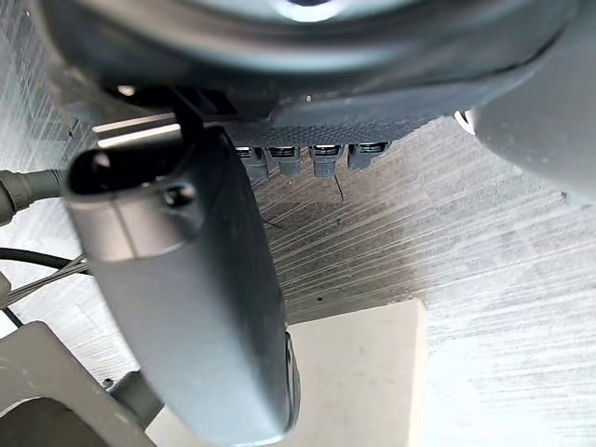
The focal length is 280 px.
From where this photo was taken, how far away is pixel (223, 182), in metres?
0.062 metres
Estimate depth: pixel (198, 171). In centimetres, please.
5.5 centimetres
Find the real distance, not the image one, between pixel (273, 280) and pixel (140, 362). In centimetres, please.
3.8 centimetres
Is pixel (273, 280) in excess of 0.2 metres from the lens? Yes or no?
no
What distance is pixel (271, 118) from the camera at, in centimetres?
7.5 centimetres
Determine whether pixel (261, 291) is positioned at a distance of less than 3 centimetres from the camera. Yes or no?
no
